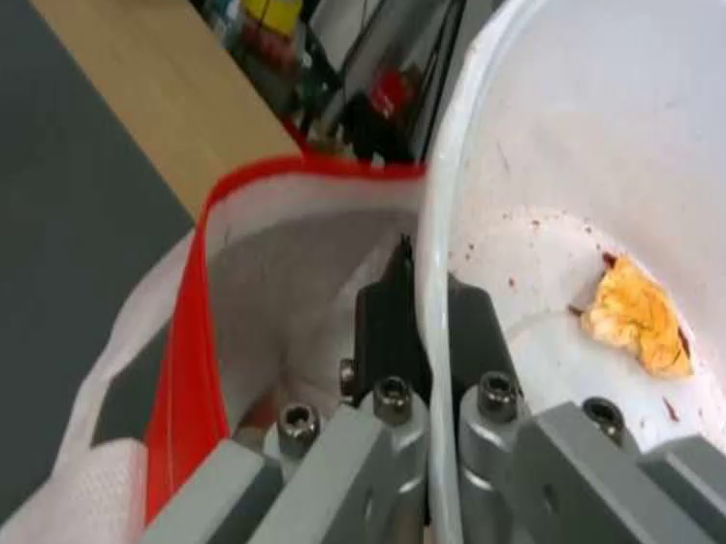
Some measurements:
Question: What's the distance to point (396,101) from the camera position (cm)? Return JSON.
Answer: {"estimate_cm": 265.2}

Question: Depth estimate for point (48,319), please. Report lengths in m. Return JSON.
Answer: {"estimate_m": 0.390}

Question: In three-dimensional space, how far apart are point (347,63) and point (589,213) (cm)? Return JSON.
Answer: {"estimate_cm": 170.6}

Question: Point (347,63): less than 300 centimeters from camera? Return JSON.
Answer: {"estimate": true}

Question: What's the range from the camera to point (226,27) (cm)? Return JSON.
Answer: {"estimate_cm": 96.4}

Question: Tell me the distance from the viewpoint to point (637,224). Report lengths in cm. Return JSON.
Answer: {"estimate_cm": 20.4}

